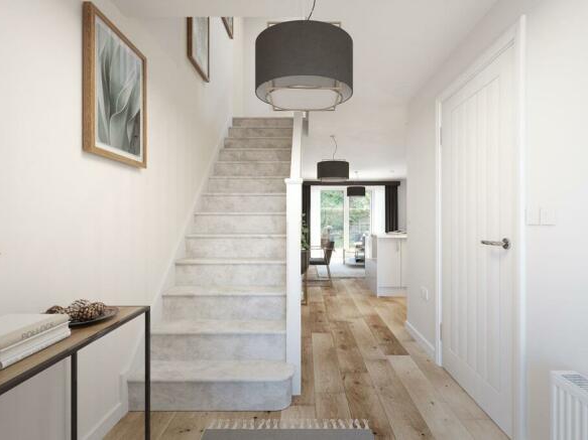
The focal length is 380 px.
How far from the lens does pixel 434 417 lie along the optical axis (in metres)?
2.11

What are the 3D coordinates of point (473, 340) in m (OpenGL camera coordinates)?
(1.12, -0.76, -2.32)

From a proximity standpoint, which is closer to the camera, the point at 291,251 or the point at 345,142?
the point at 291,251

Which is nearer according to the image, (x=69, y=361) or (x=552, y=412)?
(x=552, y=412)

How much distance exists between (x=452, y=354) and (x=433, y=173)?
4.60 feet

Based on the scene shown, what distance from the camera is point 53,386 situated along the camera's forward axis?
1565mm

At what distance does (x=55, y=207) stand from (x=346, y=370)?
2.15 meters

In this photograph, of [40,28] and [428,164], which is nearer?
[40,28]

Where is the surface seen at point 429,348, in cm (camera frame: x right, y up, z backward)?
(113, -108, -312)

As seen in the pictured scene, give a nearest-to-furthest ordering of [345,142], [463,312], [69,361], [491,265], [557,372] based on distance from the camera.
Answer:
[557,372] < [69,361] < [491,265] < [463,312] < [345,142]

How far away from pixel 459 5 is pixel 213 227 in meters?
2.48

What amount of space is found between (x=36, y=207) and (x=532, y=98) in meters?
2.17

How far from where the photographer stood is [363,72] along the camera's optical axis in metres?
3.17

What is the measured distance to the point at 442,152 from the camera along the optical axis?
285cm

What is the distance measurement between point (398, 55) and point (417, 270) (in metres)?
1.89

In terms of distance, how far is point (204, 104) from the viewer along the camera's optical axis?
3.78 m

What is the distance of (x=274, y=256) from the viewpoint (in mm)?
3139

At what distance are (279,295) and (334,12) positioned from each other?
72.2 inches

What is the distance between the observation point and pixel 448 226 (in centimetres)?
273

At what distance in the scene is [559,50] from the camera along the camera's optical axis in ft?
5.02

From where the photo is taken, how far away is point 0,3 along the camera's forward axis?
130 cm

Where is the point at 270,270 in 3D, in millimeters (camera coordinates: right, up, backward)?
(-177, -387, -2893)

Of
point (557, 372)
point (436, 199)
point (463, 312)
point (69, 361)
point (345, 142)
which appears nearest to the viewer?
point (557, 372)
